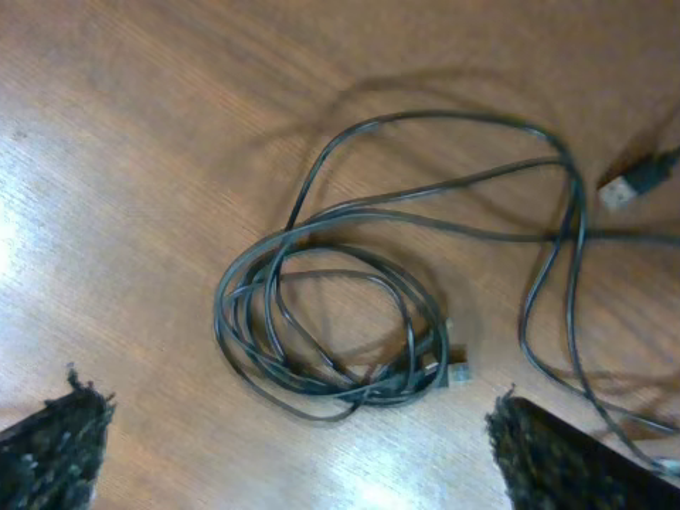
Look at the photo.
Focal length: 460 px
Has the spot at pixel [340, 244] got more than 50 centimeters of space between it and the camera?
No.

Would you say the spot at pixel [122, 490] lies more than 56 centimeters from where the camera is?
No.

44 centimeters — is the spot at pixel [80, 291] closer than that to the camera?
Yes.

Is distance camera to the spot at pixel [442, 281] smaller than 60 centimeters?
Yes.

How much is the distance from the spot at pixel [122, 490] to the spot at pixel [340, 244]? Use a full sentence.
The segment joining the spot at pixel [122, 490] and the spot at pixel [340, 244] has a length of 22.0 centimeters.

